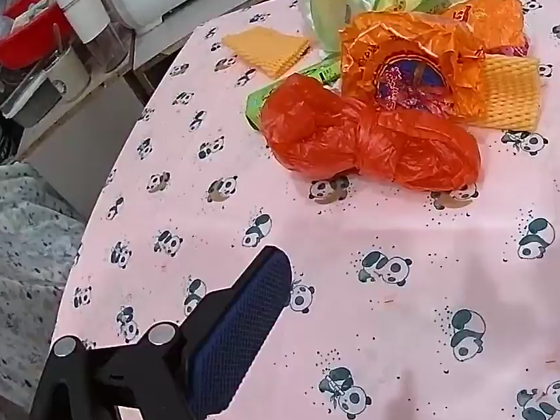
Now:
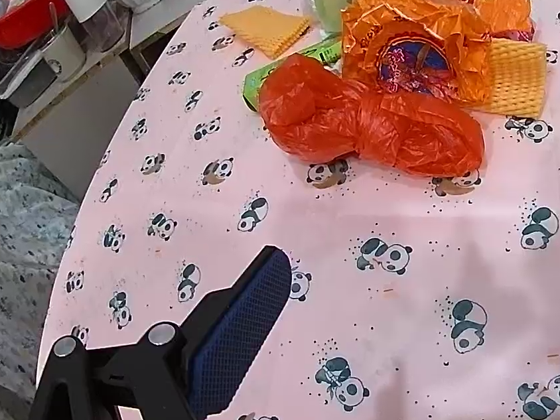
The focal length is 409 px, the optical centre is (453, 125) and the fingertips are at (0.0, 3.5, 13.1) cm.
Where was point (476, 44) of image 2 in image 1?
[470, 60]
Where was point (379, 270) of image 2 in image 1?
[380, 282]
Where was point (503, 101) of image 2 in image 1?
[498, 115]
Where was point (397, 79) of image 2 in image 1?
[395, 97]
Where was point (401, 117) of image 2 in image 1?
[398, 133]
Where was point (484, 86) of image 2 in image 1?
[479, 101]
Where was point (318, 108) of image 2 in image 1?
[318, 126]
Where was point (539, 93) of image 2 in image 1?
[533, 106]
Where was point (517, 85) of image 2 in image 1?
[512, 99]
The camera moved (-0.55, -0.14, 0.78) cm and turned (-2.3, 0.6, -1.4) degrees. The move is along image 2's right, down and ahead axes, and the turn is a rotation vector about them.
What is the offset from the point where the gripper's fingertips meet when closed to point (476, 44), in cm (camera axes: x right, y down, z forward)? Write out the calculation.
In image 1: (470, 60)
Lens distortion: small
Without the rotation = (470, 60) rotated by (2.3, -0.6, 1.4) degrees = (468, 43)
Parallax in x = 468 - 476 = -8 px, too small to triangulate
Estimated depth: about 30.0 cm
Right of the camera = (x - centre x) * depth / focal length = (476 - 453) * 30.0 / 409 = 1.7 cm
Down from the camera = (y - centre y) * depth / focal length = (44 - 125) * 30.0 / 409 = -5.9 cm
From the fingertips = (right, down, depth) - fingertips = (1.7, -5.9, 30.0) - (0.0, 3.5, 13.1) = (1.7, -9.4, 16.9) cm
If I closed now, would that point be between the fingertips? no
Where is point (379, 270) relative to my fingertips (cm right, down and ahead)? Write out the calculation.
In image 1: (380, 282)
Lens distortion: small
Without the rotation = (380, 282) rotated by (2.3, -0.6, 1.4) degrees = (373, 262)
Parallax in y = 262 - 270 = -8 px, too small to triangulate
Estimated depth: about 25.3 cm
Right of the camera: about -4.8 cm
Down from the camera: about 9.5 cm
From the fingertips = (right, down, depth) - fingertips = (-4.8, 9.5, 25.3) - (0.0, 3.5, 13.1) = (-4.8, 6.0, 12.2) cm
If I closed now, would that point be between the fingertips? no
